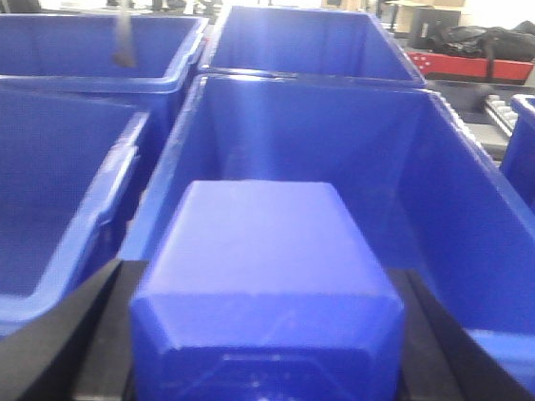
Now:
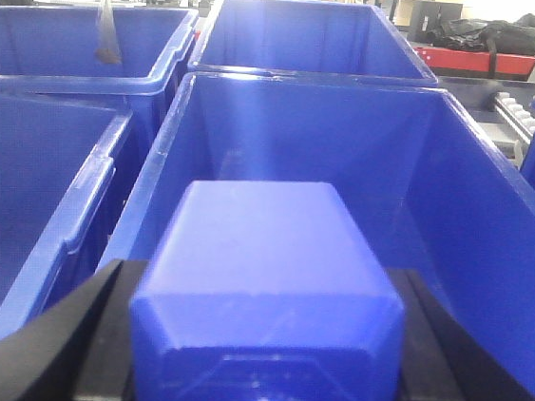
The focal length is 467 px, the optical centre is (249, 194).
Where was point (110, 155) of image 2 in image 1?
[133, 144]
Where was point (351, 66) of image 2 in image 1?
[348, 69]
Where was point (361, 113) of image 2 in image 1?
[356, 112]
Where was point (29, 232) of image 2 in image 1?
[56, 217]
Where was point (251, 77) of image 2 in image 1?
[256, 78]
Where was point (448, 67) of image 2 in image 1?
[446, 73]
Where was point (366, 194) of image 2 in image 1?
[361, 186]
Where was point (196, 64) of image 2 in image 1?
[206, 66]
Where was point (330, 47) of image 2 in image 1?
[330, 53]
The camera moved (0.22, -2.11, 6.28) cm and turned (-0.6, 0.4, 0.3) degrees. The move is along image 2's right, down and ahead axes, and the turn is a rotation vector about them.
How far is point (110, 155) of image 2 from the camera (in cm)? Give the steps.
Match in image 1: (133, 144)
Lens distortion: small
Without the rotation = (133, 144) rotated by (0.6, -0.4, -0.3) degrees = (129, 140)
Disparity in x = 129 - 110 = 19 px
Pixels from centre = 129 - 249 = -120 px
Depth = (focal length * move right - pixels from centre * move ahead) / disparity = (467 * 0.22 - (-120) * 6.28) / 19 = (102.74 - (-753.6)) / 19 = 856.34 / 19 = 45.1 cm
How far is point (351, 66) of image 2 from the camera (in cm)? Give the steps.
Match in image 1: (348, 69)
Lens distortion: small
Without the rotation = (348, 69) rotated by (0.6, -0.4, -0.3) degrees = (344, 63)
Disparity in x = 344 - 351 = -7 px, too small to triangulate
Depth by eye ≈ 103.6 cm
